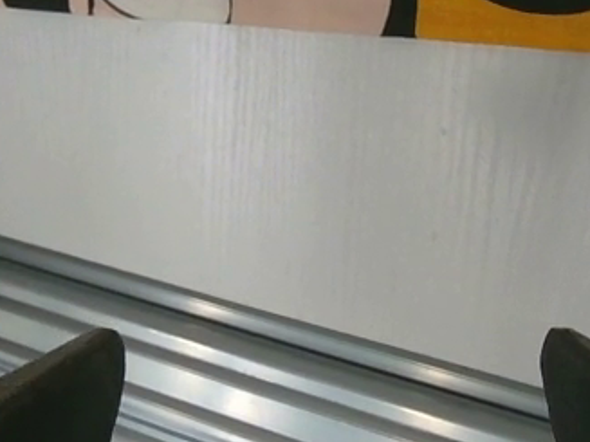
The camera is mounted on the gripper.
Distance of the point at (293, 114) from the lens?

About 12.2 in

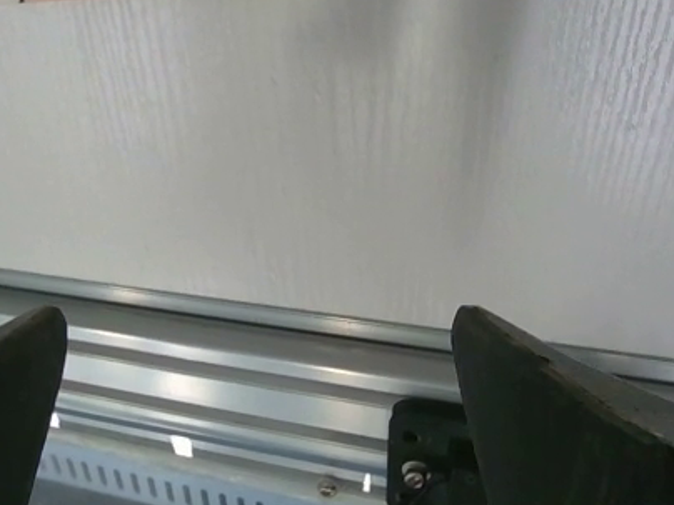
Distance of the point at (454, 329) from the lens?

About 6.1 in

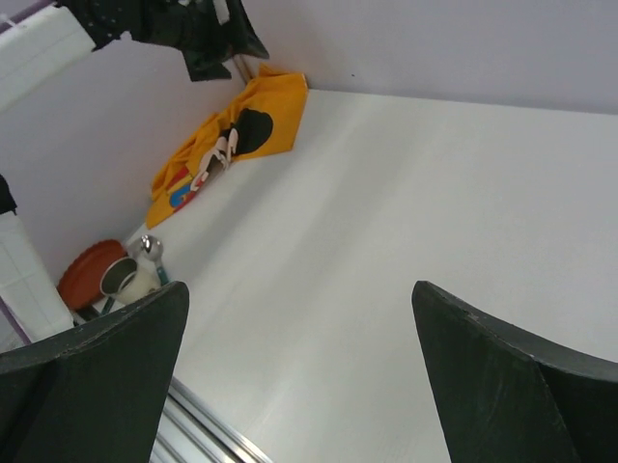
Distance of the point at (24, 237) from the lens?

About 18.2 in

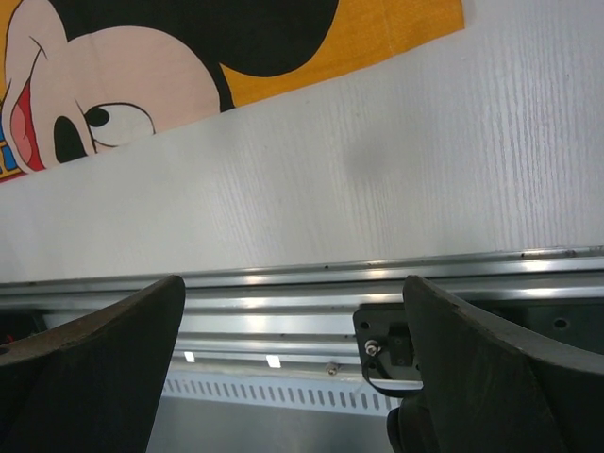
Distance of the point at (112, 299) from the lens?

About 16.4 in

